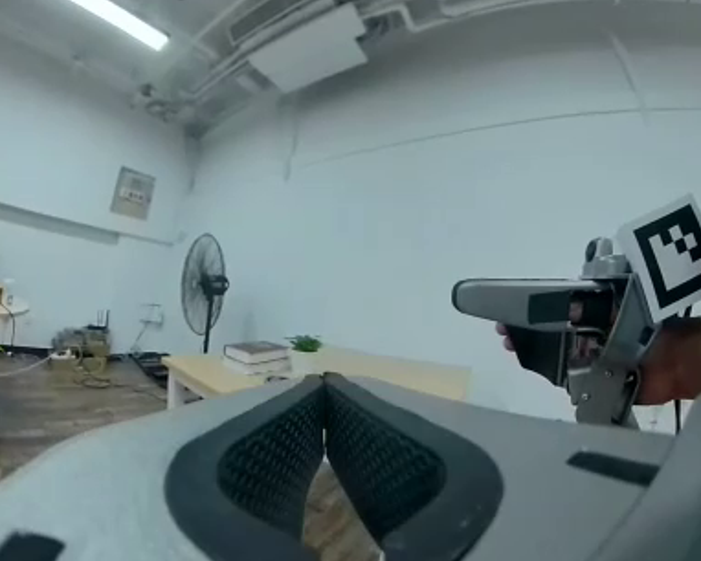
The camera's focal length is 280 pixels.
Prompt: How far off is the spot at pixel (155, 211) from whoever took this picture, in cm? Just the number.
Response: 270.5

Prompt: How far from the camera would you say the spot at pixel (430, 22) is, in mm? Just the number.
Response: 1292

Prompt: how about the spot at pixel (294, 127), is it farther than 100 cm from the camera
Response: yes

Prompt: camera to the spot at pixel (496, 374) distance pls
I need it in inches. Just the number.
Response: 55.6

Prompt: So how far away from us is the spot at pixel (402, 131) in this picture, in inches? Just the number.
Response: 69.1

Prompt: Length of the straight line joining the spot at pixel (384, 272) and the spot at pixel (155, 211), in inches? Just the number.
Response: 109.2

